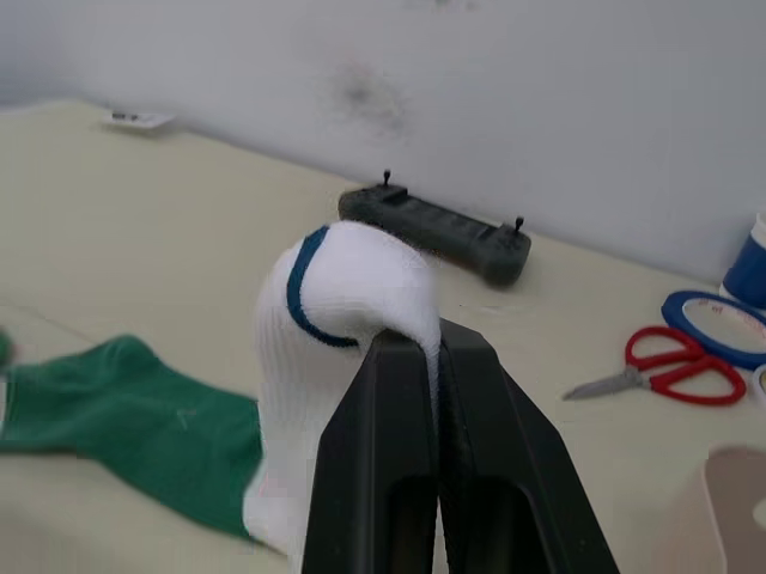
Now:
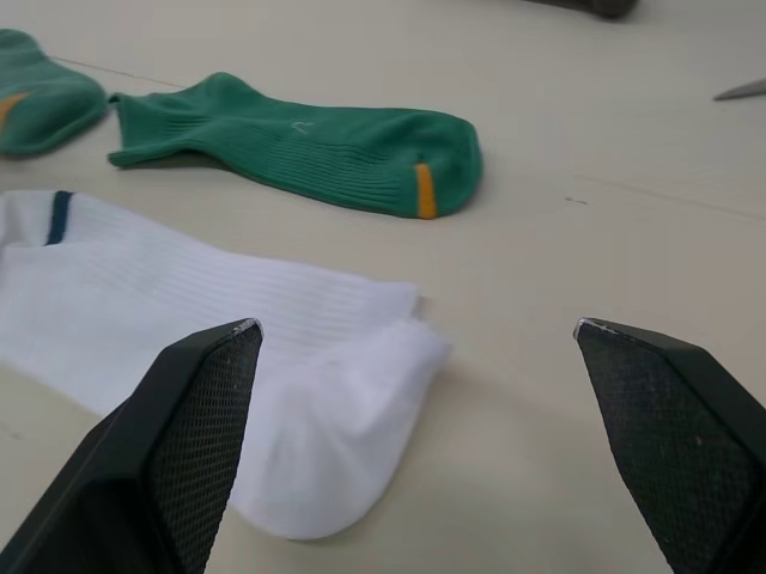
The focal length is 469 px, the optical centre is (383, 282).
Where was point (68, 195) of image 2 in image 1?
out of view
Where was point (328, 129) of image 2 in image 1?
[210, 421]
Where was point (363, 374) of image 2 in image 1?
out of view
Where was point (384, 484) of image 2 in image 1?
out of view
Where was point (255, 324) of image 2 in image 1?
on the gripper
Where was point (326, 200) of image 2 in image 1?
[185, 516]
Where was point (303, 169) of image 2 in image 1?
[173, 474]
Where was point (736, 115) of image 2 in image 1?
[576, 418]
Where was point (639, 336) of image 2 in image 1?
on the gripper
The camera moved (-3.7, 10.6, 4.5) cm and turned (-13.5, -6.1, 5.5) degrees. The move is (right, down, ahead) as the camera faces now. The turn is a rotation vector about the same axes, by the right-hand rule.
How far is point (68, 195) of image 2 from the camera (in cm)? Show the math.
Match in image 1: out of view, so can't triangulate
Depth by eye ≈ 22.3 cm
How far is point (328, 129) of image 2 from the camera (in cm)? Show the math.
Match in image 1: (210, 421)
Lens distortion: small
Without the rotation = (210, 421) rotated by (13.5, 6.1, -5.5) degrees = (279, 317)
Disparity in y = 317 − 129 = 188 px
Pixels from centre = 317 − 282 = 35 px
Depth = (focal length × move down − pixels from centre × move ahead) / disparity = (469 × 10.6 − 35 × 4.5) / 188 = (4971.4 − 157.5) / 188 = 4813.9 / 188 = 25.6 cm
